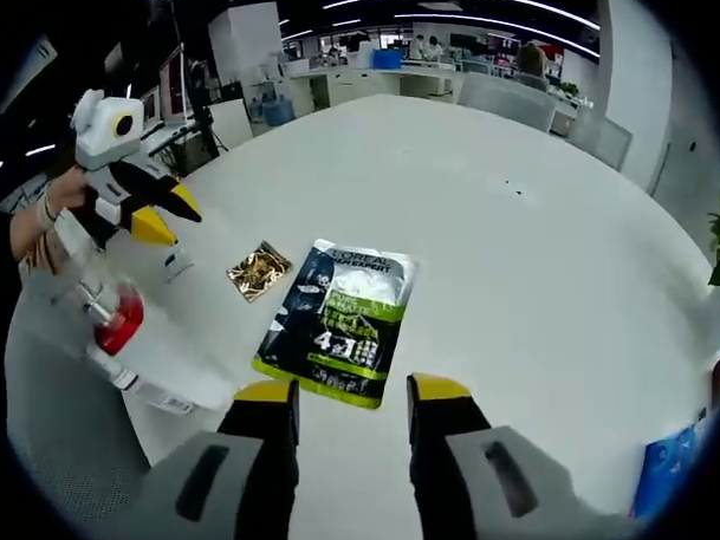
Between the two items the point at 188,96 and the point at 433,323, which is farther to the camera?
the point at 188,96

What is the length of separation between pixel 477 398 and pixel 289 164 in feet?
1.58

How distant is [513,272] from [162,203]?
38.1cm

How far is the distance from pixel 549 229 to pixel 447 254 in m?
0.18

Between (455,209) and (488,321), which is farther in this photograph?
(455,209)

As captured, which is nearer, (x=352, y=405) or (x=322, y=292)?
(x=352, y=405)

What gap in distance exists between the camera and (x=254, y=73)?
2.86 m

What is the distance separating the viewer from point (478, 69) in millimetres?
2171

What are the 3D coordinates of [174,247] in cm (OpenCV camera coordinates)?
(-29.9, -3.5, 32.0)

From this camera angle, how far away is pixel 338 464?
13.9 centimetres

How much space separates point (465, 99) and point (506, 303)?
102.7cm

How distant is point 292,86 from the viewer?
2768 millimetres

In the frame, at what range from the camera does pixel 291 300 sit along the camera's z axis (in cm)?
23.5

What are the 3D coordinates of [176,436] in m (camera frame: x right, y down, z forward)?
(-0.168, 0.156, 0.143)

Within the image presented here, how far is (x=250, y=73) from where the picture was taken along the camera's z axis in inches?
112.98

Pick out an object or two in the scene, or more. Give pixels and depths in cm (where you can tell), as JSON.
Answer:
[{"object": "clear plastic organiser", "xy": [156, 368]}, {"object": "small gold sachet", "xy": [258, 271], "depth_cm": 26.8}, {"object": "round white table", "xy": [511, 220], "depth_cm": 29.0}, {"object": "blue box", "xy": [665, 468]}]

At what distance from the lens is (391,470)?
5.25 inches

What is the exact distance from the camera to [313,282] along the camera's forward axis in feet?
0.81
